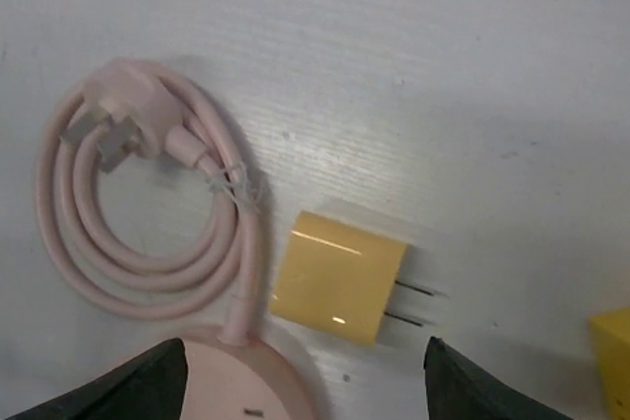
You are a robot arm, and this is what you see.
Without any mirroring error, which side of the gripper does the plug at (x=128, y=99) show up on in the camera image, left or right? Left.
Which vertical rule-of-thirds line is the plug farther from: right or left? Right.
